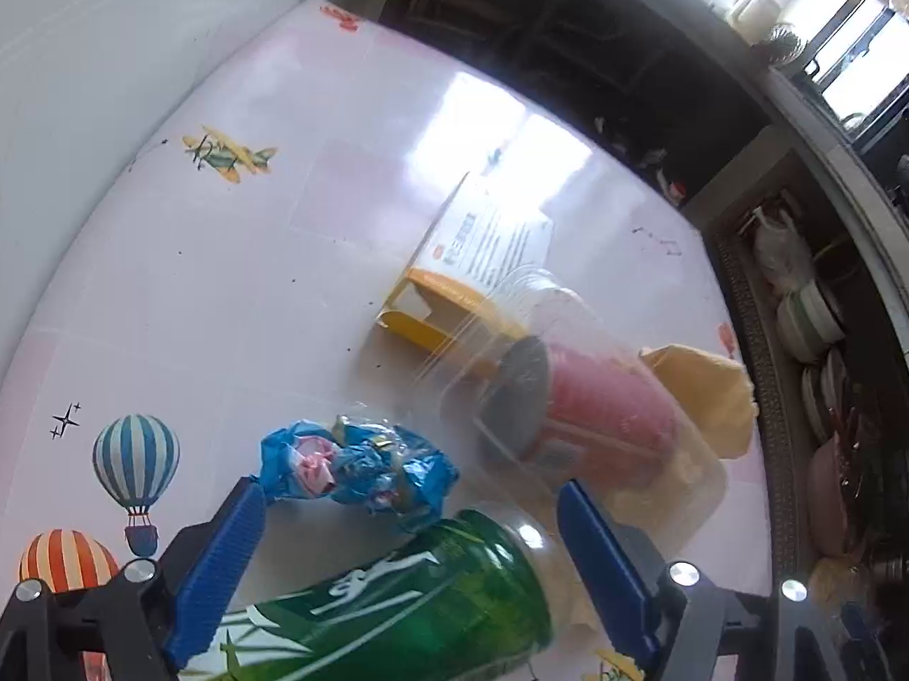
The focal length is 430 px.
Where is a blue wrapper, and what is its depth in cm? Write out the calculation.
Location: (380, 467)
Endpoints: (261, 449), (451, 488)
Span in the image = sqrt((451 - 261)**2 + (488 - 449)**2) = 194 px
Actual span ~ 7.7 cm
Depth = focal length * actual span / span in the image = 430 * 7.7 / 194 = 17.1 cm
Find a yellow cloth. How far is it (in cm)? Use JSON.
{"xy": [711, 388], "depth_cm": 21.3}
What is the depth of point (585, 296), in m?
0.306
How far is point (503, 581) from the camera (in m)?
0.129
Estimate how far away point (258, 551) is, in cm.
16.8
